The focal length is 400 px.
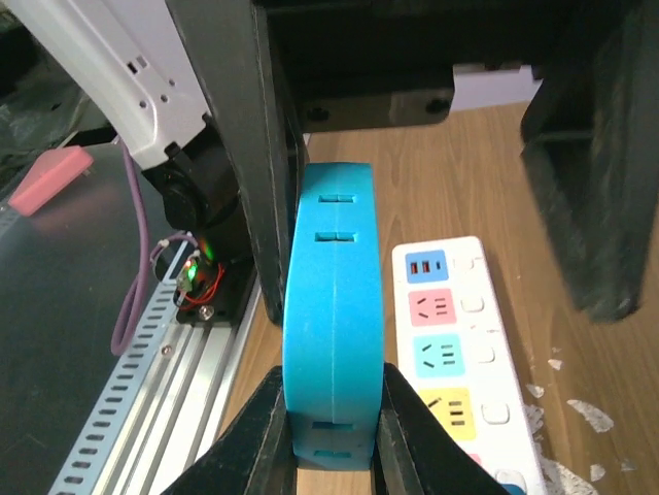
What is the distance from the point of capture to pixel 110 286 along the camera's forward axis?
0.468 metres

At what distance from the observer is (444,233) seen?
409 millimetres

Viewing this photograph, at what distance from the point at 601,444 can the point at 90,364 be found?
0.436 m

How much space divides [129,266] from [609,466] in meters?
0.493

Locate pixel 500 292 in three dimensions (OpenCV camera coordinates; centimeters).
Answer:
(14.7, 3.7, 34.7)

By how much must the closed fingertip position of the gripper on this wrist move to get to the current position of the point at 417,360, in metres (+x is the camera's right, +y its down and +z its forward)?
(0.062, 0.047, 0.194)

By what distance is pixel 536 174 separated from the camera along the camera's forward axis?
0.415ft

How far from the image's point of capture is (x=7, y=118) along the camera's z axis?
3.152 m

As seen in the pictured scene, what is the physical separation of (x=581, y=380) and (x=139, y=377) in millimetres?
369

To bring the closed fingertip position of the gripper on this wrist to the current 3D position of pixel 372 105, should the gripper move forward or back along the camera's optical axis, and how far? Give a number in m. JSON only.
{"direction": "forward", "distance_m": 0.038}

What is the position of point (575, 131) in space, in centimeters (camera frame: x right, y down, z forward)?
(7.2, -3.5, 11.8)

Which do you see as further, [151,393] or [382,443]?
[151,393]

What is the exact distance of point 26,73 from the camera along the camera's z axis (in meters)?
3.382

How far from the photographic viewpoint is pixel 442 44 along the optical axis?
114 mm

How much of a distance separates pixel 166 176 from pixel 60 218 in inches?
14.90

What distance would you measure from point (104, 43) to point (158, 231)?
273mm

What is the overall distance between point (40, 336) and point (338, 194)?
487 millimetres

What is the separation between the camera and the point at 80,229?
567 mm

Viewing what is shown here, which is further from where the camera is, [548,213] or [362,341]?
[548,213]

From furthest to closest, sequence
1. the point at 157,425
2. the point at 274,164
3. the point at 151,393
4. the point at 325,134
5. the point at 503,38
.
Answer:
the point at 325,134 > the point at 151,393 > the point at 157,425 > the point at 503,38 > the point at 274,164

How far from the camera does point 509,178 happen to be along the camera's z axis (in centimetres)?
44.0

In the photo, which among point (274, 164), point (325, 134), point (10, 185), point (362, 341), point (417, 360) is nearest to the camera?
point (362, 341)

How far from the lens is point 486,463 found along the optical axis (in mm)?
235

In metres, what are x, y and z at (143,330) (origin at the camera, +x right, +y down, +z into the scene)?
(-0.193, 0.083, 0.412)

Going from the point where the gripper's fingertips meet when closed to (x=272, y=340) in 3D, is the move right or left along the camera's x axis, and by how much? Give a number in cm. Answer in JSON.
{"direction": "left", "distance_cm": 5.4}

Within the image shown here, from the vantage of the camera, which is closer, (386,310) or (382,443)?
(382,443)

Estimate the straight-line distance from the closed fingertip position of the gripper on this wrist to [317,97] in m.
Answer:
0.091
